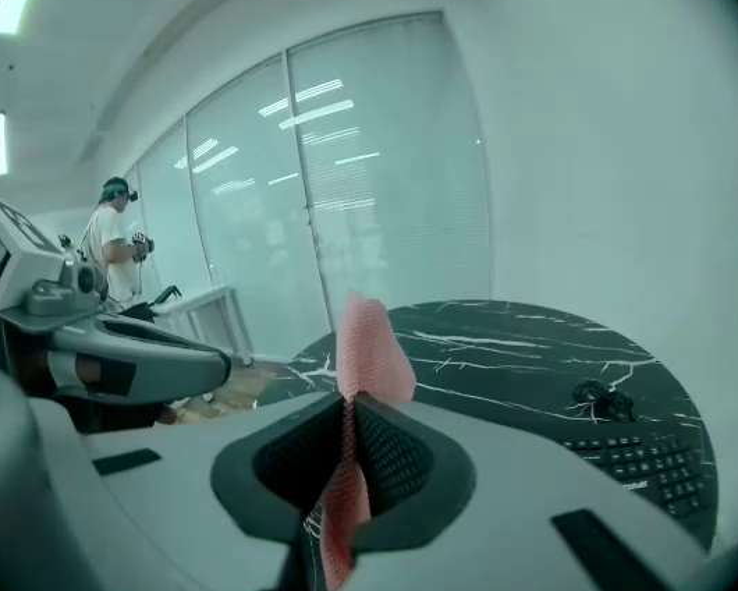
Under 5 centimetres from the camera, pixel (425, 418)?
no
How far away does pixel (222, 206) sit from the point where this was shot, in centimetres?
136.5 centimetres
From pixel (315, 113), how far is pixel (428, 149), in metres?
0.750 metres
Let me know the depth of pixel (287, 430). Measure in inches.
2.6 inches
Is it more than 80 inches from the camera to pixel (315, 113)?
no
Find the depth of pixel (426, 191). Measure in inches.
43.8 inches
